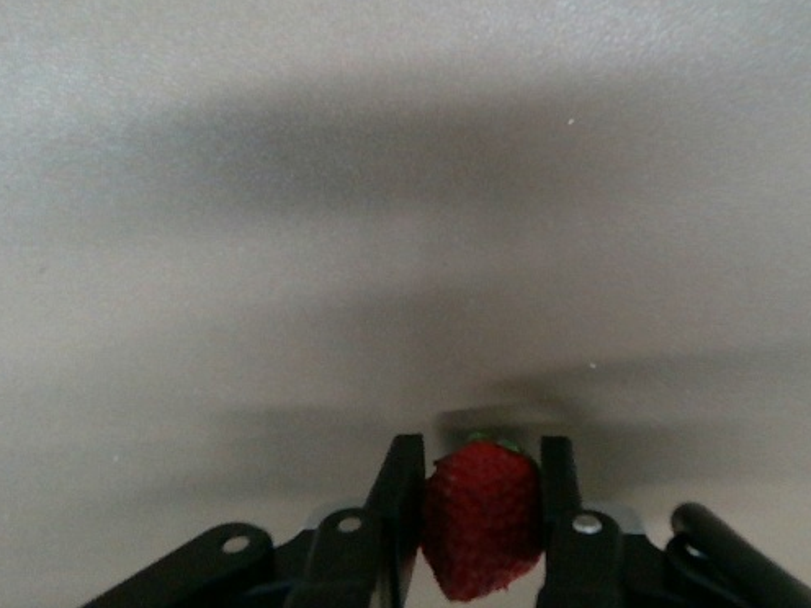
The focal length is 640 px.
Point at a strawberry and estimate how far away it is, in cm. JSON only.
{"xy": [483, 515], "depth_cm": 12.7}
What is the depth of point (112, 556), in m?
0.171
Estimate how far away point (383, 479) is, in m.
0.128
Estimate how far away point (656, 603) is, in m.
0.097
